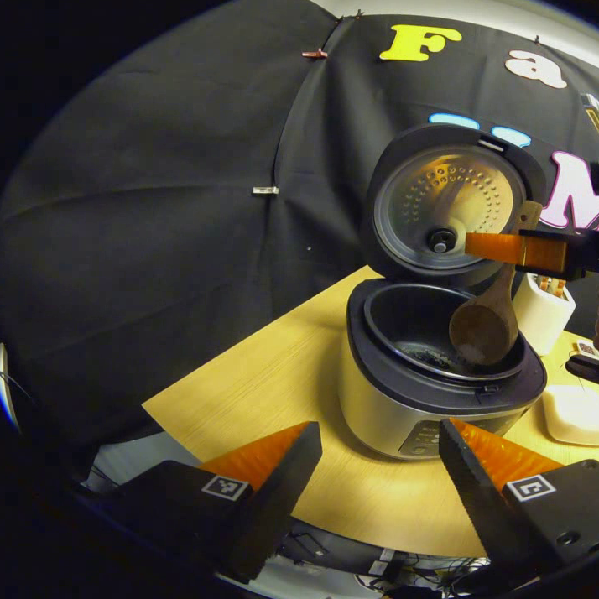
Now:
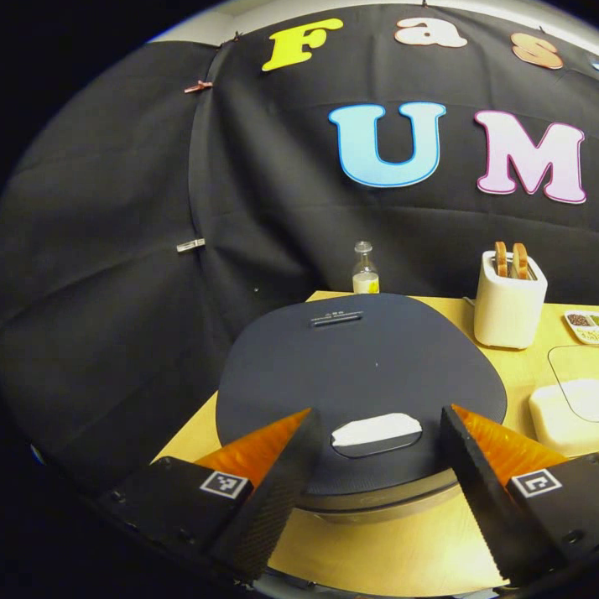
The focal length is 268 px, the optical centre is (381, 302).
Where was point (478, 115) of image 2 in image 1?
[556, 154]
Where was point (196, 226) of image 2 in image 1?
[275, 176]
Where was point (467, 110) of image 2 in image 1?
[548, 147]
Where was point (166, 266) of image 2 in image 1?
[237, 202]
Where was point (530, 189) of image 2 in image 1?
[579, 229]
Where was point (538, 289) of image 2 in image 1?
[567, 308]
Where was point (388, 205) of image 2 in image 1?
hidden
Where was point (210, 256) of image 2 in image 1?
[278, 205]
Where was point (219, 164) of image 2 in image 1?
[314, 128]
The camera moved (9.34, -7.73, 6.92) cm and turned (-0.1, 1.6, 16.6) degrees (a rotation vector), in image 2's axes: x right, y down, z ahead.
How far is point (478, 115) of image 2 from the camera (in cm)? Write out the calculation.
Match in image 1: (556, 154)
Lens distortion: too large to triangulate
Depth by eye ≈ 53.9 cm
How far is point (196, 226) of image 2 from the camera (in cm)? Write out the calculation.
Match in image 1: (275, 176)
Lens distortion: too large to triangulate
Depth by eye ≈ 70.4 cm
